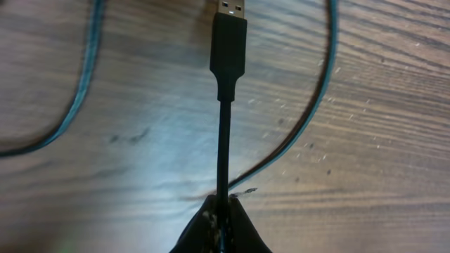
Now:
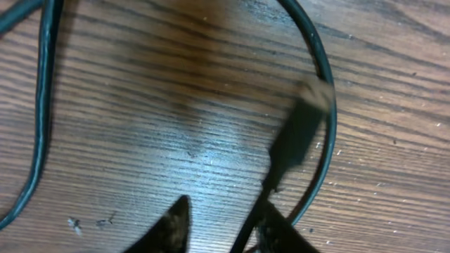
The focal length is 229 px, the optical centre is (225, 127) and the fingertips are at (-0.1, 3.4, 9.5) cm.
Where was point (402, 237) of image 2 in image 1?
[384, 152]
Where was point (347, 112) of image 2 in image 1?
[347, 31]
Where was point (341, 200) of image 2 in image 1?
[337, 116]
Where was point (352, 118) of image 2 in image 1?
[349, 37]
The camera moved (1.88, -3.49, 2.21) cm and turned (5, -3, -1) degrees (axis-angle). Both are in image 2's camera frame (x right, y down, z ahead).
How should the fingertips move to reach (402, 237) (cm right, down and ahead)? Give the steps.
Match in image 1: (384, 152)
Lens distortion: small
Without the rotation = (384, 152) rotated by (-5, 3, 1) degrees = (404, 177)
Disparity in y = 177 - 237 = -60 px
Pixels from centre = 177 - 127 = 50 px
Depth = (focal length · move down - pixels from centre · move ahead) / disparity = (229 · (-3.49) - 50 · 2.21) / (-60) = (-799.21 - 110.5) / (-60) = -909.71 / (-60) = 15.2 cm
Right of the camera ≈ 11.9 cm
Down from the camera ≈ 7.5 cm
Offset = (right, down, depth) - fingertips = (11.9, 7.5, 15.2) - (-0.1, 3.4, 9.5) = (12.0, 4.1, 5.7) cm
Between the fingers? no
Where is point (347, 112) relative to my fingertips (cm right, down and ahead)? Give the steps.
Match in image 1: (347, 31)
Lens distortion: small
Without the rotation = (347, 31) rotated by (-5, 3, 1) degrees = (360, 53)
Disparity in y = 53 - 112 = -59 px
Pixels from centre = 53 - 127 = -74 px
Depth = (focal length · move down - pixels from centre · move ahead) / disparity = (229 · (-3.49) - (-74) · 2.21) / (-59) = (-799.21 - (-163.54)) / (-59) = -635.67 / (-59) = 10.8 cm
Right of the camera = (x - centre x) · depth / focal length = (347 - 225) · 10.8 / 229 = 5.8 cm
Down from the camera = (y - centre y) · depth / focal length = (112 - 127) · 10.8 / 229 = -0.7 cm
Offset = (right, down, depth) - fingertips = (5.8, -0.7, 10.8) - (-0.1, 3.4, 9.5) = (5.9, -4.1, 1.3) cm
Between the fingers? no
